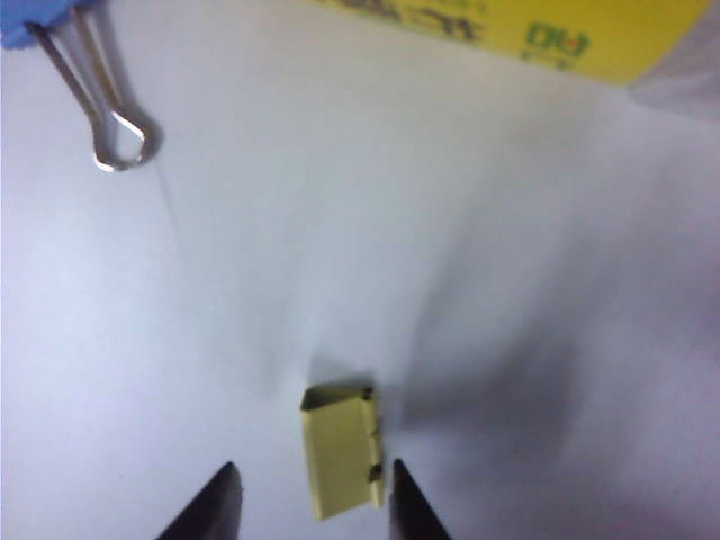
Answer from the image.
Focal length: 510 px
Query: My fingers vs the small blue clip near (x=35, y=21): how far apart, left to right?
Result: Left by 6.2 cm
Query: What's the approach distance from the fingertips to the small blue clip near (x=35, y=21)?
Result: Approx. 5.6 cm
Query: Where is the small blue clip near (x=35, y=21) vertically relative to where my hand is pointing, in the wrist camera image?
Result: Up by 7.0 cm
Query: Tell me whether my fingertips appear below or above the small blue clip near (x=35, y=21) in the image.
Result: Below
